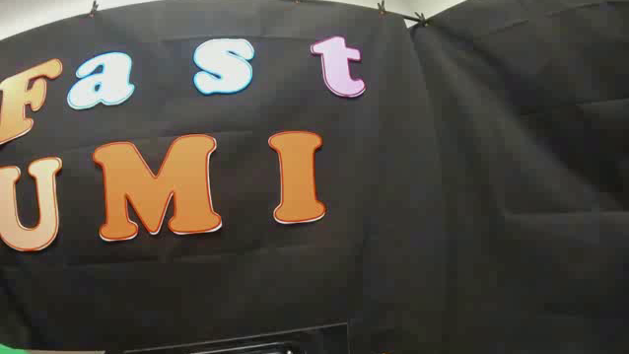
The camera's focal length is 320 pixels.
### Is pixel (178, 284) in front of pixel (401, 170), as seen from the camera? Return a boolean.
true

### What's the distance to pixel (59, 191) from the camera position in centimeters?
Pixel (59, 191) has a depth from the camera of 79.2cm.

### From this vantage point, how far off is pixel (464, 247) in centimeters?
The camera's distance to pixel (464, 247) comes out to 107.6cm.

### Estimate how far from the lens pixel (118, 155) is. Use centimeters.
Pixel (118, 155) lies at roughly 86.4cm from the camera.

### Calculate the distance from pixel (464, 247) to pixel (59, 191). Use centimeters.
In the real scene, pixel (464, 247) and pixel (59, 191) are separated by 141.2cm, point to point.

